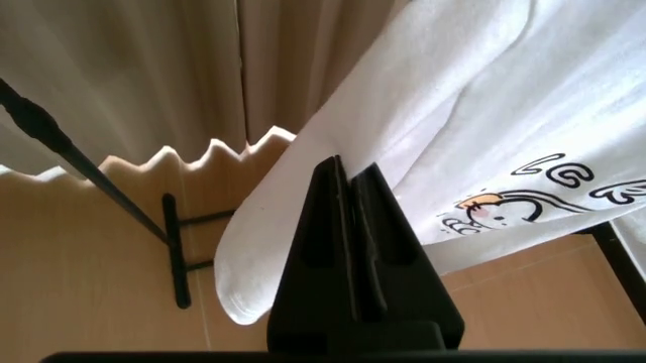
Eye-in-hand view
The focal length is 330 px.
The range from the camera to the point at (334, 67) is 982 mm.
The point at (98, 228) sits 1117 mm from the camera.
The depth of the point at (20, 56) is 655 mm.
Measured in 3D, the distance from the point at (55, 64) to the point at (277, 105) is 597 mm.
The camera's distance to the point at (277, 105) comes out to 1118 mm.
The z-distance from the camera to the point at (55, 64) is 694 mm.
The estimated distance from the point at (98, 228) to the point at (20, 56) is 638 mm.
